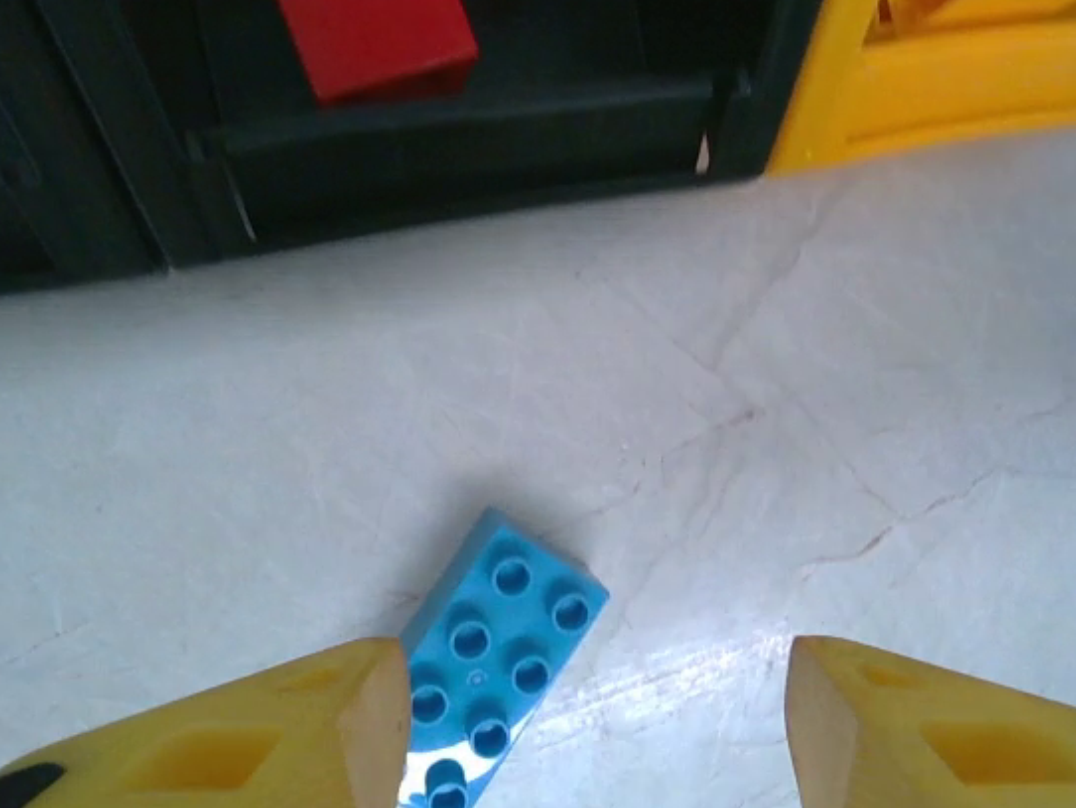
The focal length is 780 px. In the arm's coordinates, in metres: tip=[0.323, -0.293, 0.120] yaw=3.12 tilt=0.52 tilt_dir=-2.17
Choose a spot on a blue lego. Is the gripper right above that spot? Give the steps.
Blue lego: at (495, 662)
Going straight down, the gripper lands at: (482, 538)
Offset right in the picture ≈ 0.002 m
Offset up in the picture ≈ -0.027 m
Picture right, in the arm's axes = (cos(yaw), sin(yaw)) = (cos(3.12), sin(3.12)) = (-1.000, 0.022)
Picture up, in the arm's axes = (-sin(yaw), cos(yaw)) = (-0.022, -1.000)
Move = offset right * picture right + offset up * picture up = 0.002 * (-1.000, 0.022) + (-0.027) * (-0.022, -1.000) = (-0.001, 0.027) m
Target = tip + move = (0.323, -0.293) + (-0.001, 0.027) = (0.322, -0.266) m
Distance to move = sqrt((-0.001)^2 + 0.027^2) = 0.027 m
Lined up (within 0.02 m)? 0.027 >= 0.02, so no
